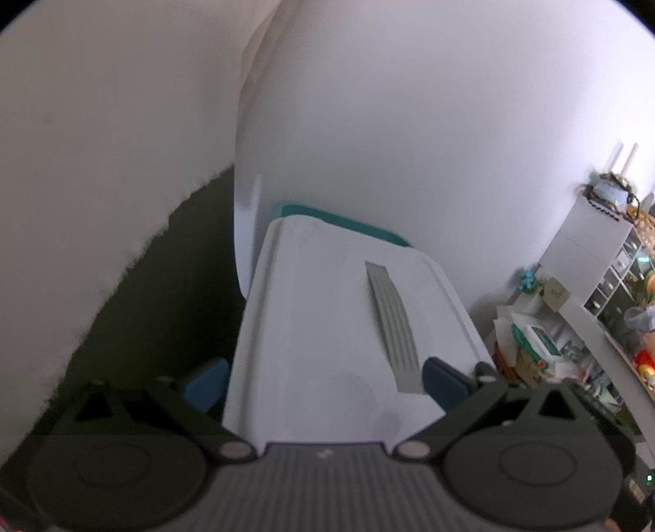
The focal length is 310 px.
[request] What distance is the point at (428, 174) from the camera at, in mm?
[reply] Roughly 443 mm.
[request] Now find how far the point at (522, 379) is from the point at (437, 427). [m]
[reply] Just about 0.508 m.
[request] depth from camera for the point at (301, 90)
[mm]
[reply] 371 mm or so.
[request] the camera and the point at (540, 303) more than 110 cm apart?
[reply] No
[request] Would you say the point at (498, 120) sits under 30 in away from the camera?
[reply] Yes
